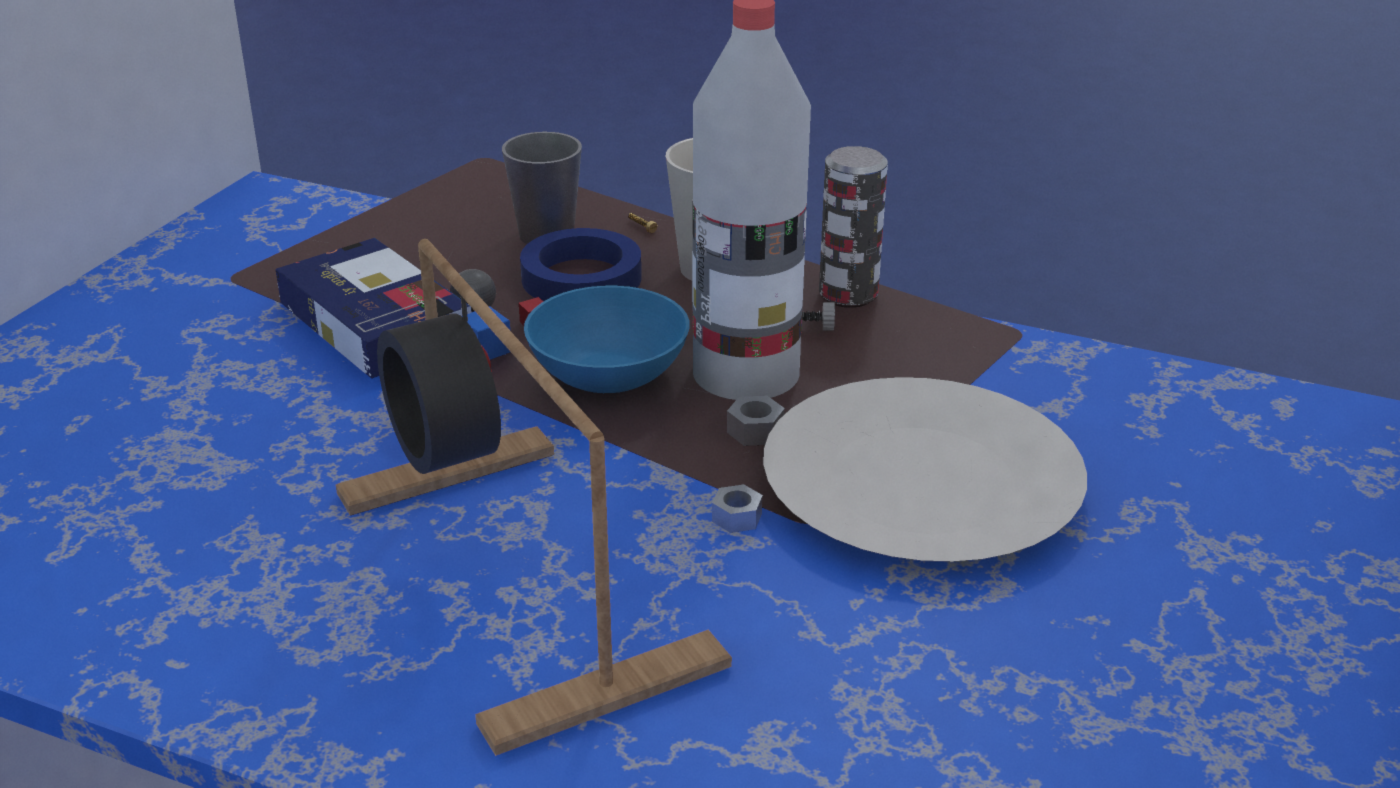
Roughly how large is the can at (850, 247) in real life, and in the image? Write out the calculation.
Physical size ≈ 14.1 cm
Opposite edges: (847, 307), (857, 146)
Size in the image = sqrt((857 - 847)^2 + (307 - 146)^2) = 161 px
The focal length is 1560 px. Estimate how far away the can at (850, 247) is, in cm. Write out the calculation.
Distance = focal length * physical size / size in the image = 1560 * 14.1 / 161 = 136.6 cm
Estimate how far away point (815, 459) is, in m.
1.165
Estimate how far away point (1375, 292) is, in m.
3.019
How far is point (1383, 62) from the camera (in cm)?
408.9
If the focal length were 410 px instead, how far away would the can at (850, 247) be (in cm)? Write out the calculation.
Distance = focal length * physical size / size in the image = 410 * 14.1 / 161 = 35.9 cm
